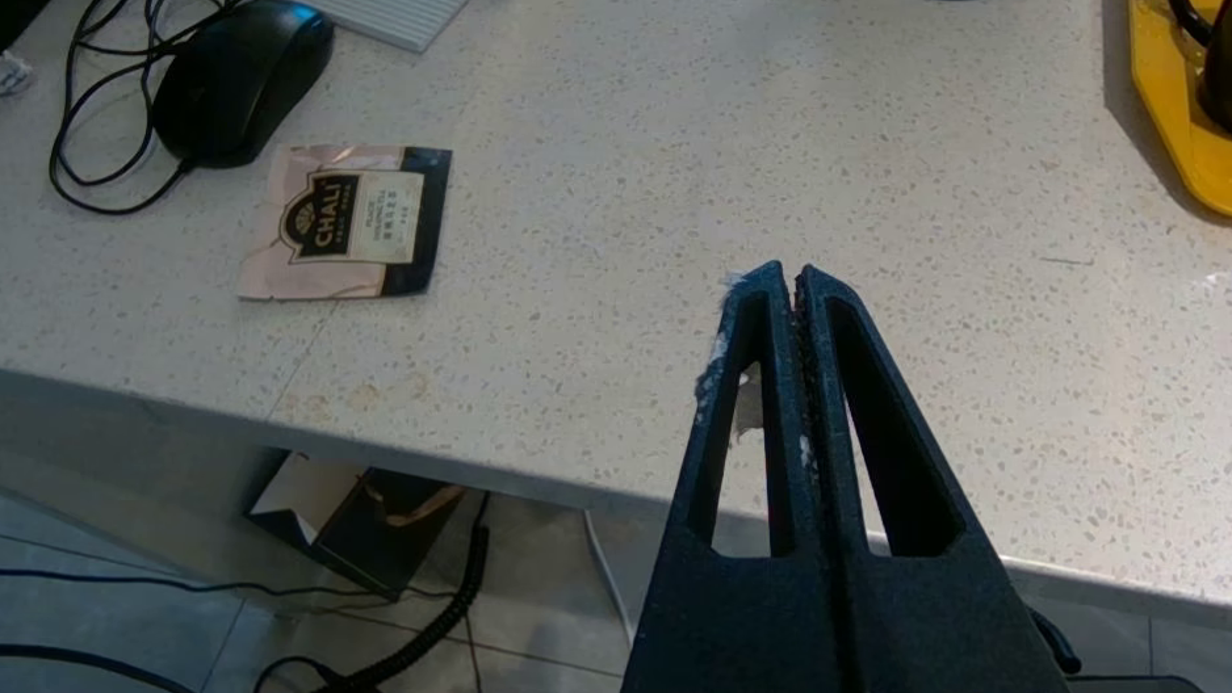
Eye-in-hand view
- What is the position of the black mouse in inches, measured from the camera along the axes x right, y down, z forward?
= [-9.8, -5.6, 17.8]
